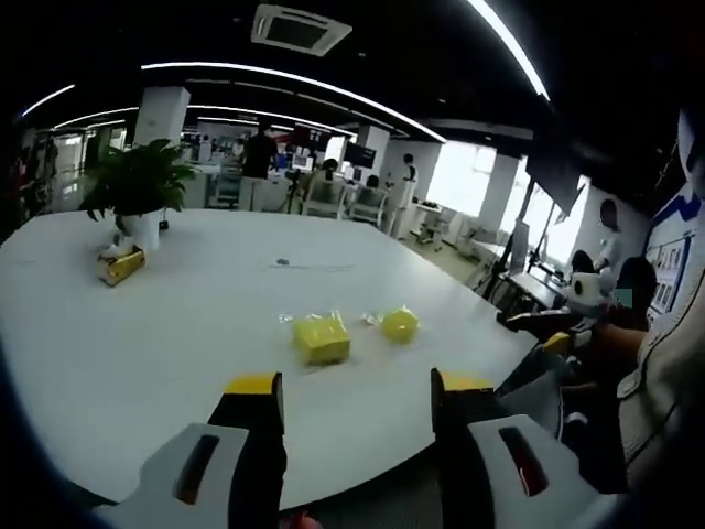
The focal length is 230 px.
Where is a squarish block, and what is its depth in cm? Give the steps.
Position in the image: (323, 337)
Opposite edges: (293, 344), (349, 336)
Size in the image = √((349 − 293)² + (344 − 336)²) = 57 px
Physical size ≈ 10.0 cm
Depth = focal length × physical size ÷ size in the image = 230 × 10.0 ÷ 57 = 40.4 cm
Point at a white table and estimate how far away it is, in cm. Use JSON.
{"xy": [165, 331], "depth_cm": 30.0}
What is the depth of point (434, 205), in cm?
510.1
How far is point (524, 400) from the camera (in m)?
0.245
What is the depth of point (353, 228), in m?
1.290
